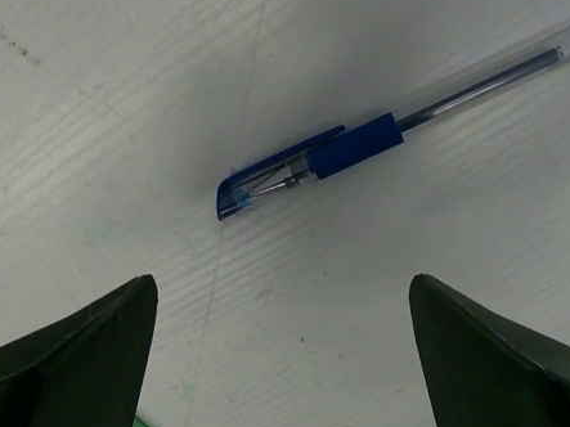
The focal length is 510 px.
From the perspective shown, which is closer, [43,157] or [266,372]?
[43,157]

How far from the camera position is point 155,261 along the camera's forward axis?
187 mm

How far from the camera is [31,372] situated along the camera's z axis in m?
0.082

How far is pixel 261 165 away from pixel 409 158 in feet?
0.159

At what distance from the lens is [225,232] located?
18.0cm

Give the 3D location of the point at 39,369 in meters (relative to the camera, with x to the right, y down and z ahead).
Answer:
(-0.040, 0.026, 0.083)

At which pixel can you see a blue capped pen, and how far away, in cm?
[444, 103], 15.6 cm

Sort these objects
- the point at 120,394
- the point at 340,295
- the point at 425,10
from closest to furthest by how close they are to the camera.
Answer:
1. the point at 120,394
2. the point at 425,10
3. the point at 340,295

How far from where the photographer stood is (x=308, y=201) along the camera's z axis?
17.4 cm

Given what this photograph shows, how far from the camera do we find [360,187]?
170 millimetres

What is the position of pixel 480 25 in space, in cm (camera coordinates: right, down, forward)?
(5.8, -5.6, 14.7)

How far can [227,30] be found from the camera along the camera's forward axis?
0.152 m

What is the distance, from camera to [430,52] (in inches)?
5.95

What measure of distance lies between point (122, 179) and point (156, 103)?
3.0cm

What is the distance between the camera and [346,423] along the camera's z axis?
21.3cm

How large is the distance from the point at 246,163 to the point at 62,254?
7.9 centimetres

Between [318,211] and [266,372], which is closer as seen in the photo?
[318,211]

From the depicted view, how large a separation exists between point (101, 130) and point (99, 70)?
2.0 cm
